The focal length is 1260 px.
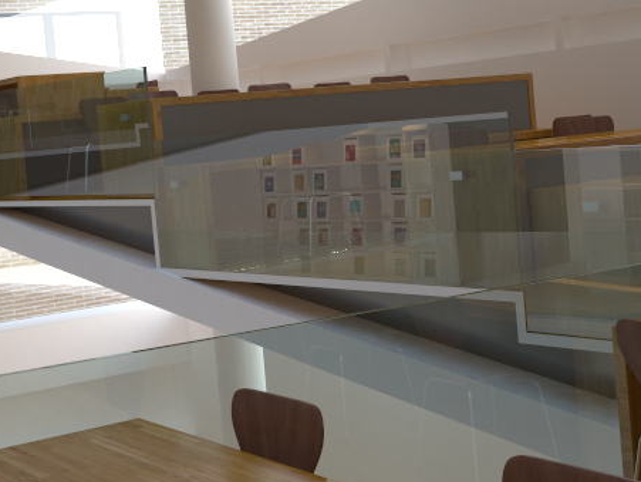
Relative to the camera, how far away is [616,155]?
4.96 meters

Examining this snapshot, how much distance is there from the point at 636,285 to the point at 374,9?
26.4 feet

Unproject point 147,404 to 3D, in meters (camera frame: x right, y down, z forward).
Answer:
(-0.46, 0.44, 3.39)

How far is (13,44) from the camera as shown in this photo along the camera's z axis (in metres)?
14.6

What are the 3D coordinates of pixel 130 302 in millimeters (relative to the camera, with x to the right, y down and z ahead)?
(-2353, 751, 15555)

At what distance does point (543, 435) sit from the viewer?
4.10 m

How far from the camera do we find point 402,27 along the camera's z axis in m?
11.6

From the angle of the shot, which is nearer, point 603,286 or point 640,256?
point 603,286

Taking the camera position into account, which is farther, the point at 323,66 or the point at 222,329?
the point at 323,66

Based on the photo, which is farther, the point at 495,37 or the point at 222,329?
the point at 495,37

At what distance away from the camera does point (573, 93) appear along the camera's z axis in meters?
10.1

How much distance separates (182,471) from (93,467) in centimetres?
23

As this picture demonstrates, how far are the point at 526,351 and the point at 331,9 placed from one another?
907 cm

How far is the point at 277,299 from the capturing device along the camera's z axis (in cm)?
697

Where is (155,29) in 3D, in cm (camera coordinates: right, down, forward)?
(-207, -266, 1563)

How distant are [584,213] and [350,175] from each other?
55.8 inches

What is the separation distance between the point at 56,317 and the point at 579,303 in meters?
11.6

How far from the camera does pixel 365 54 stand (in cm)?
1250

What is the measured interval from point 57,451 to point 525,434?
1.63m

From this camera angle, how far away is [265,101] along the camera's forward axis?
26.3 feet

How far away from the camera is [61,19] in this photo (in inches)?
587

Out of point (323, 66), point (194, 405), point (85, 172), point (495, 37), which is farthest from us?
point (323, 66)

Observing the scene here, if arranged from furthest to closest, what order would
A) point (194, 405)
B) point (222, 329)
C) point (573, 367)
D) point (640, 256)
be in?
point (222, 329) > point (640, 256) > point (573, 367) > point (194, 405)
